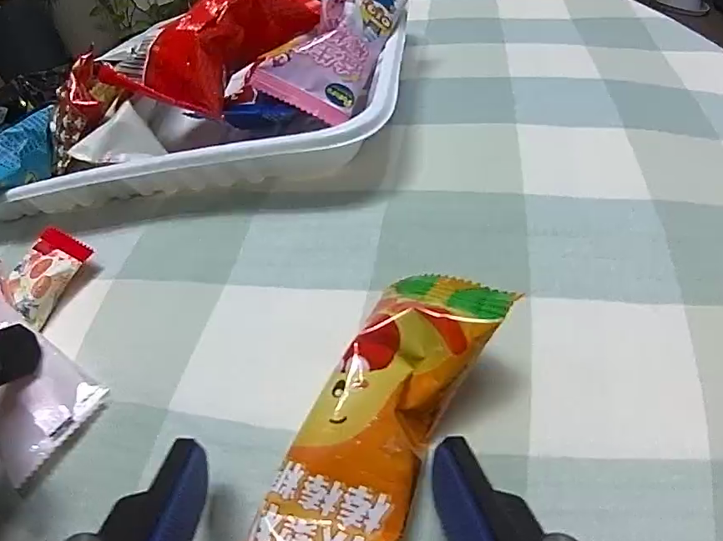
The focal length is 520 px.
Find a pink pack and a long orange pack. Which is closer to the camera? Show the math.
Pink pack: at (37, 399), depth ≈ 16.2 cm
Long orange pack: at (363, 490), depth ≈ 10.8 cm
Depths: 10.8 < 16.2
Answer: long orange pack
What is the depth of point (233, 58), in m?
0.230
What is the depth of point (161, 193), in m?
0.238
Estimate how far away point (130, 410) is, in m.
0.161
